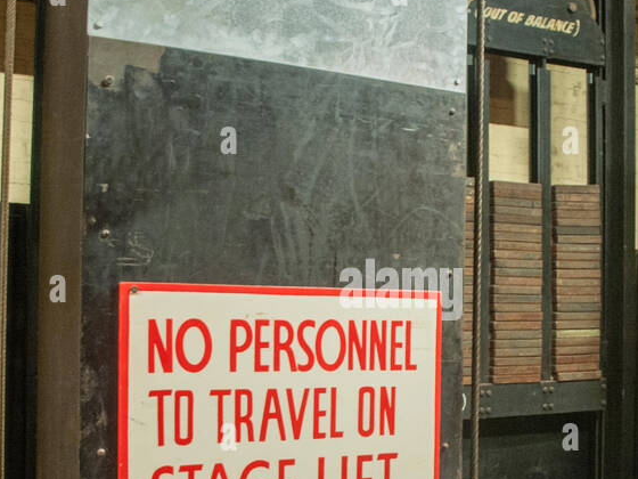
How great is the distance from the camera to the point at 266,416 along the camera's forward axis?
1895mm

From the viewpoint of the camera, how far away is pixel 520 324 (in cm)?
441

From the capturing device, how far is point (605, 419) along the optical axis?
4769 mm

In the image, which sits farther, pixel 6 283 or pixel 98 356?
pixel 6 283

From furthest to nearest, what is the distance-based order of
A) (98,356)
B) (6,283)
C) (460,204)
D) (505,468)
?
(505,468), (6,283), (460,204), (98,356)

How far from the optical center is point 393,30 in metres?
2.12

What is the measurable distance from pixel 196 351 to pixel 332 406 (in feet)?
1.00

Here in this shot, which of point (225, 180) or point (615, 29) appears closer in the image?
point (225, 180)

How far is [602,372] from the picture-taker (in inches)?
187

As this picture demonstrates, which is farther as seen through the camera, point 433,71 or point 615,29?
point 615,29

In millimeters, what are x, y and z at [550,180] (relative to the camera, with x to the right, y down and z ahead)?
(1202, -302, 4934)

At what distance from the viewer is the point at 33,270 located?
3.38m

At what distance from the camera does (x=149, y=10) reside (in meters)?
1.90

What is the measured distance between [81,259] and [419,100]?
32.0 inches

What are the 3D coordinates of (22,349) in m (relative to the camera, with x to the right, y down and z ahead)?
(-1.04, 0.39, 3.46)

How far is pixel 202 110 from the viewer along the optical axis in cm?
192

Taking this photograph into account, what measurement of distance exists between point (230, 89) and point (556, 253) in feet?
9.74

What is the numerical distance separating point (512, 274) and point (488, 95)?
1056 mm

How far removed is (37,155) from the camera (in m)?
3.44

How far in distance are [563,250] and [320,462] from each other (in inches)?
115

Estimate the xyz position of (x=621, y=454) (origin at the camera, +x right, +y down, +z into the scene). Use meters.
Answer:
(1.57, 1.11, 4.79)

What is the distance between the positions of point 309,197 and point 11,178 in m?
2.33

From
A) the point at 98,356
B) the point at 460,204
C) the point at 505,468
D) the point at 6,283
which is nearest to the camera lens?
the point at 98,356
